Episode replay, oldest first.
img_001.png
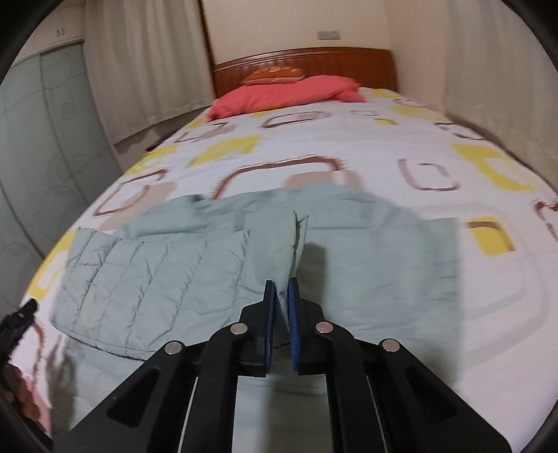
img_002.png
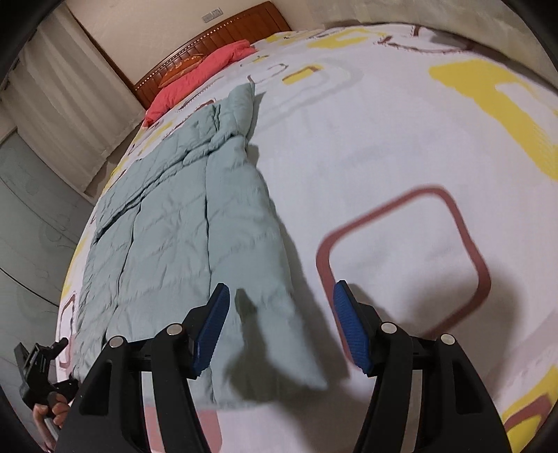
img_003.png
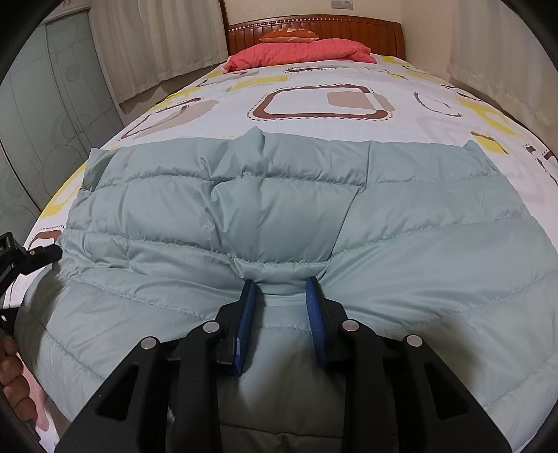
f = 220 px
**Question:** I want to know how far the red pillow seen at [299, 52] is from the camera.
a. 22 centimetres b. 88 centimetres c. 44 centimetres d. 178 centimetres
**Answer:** b. 88 centimetres

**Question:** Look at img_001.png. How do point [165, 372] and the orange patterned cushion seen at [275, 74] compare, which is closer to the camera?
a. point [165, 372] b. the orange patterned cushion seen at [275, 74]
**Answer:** a. point [165, 372]

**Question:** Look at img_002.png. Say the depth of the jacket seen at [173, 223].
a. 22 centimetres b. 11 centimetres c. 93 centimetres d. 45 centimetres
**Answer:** a. 22 centimetres

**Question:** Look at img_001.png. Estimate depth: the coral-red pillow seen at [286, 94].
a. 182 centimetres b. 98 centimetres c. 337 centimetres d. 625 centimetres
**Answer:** b. 98 centimetres

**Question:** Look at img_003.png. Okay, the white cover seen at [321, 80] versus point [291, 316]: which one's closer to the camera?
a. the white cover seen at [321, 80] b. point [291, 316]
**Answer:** b. point [291, 316]

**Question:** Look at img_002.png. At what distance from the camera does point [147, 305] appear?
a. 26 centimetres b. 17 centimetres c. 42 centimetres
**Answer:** b. 17 centimetres

